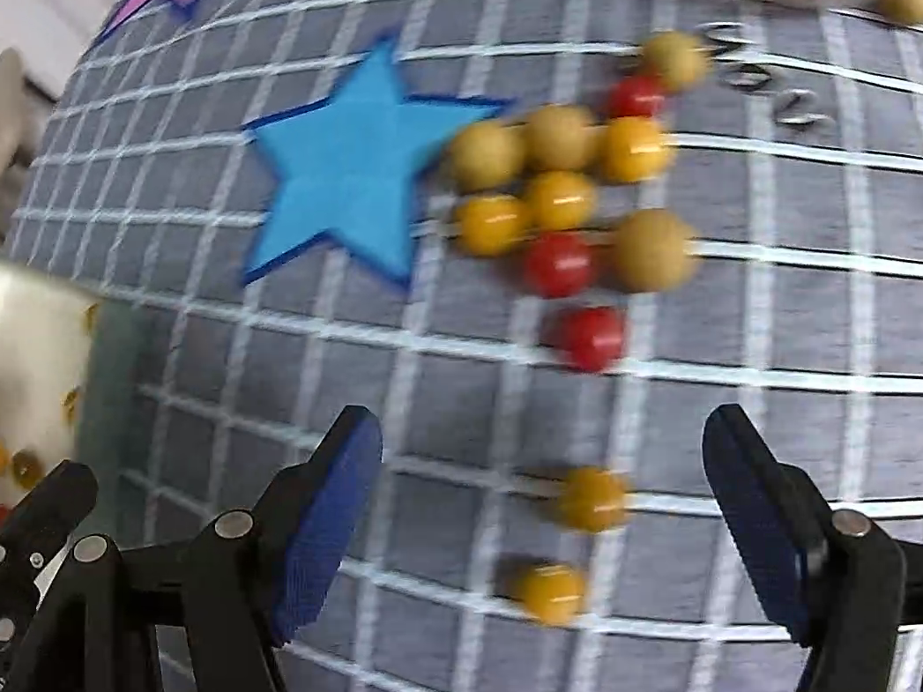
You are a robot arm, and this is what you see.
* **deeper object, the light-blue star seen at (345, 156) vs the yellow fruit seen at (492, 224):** light-blue star
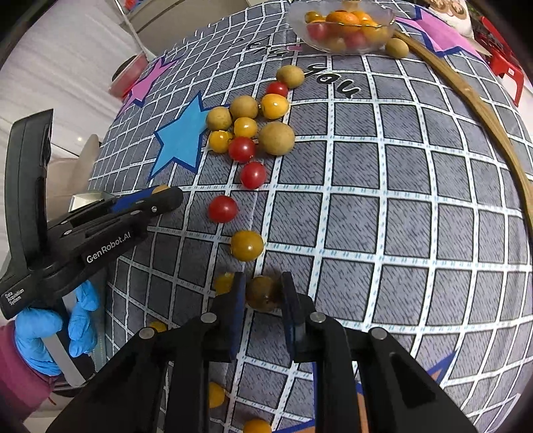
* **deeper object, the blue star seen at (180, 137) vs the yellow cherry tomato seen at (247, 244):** blue star
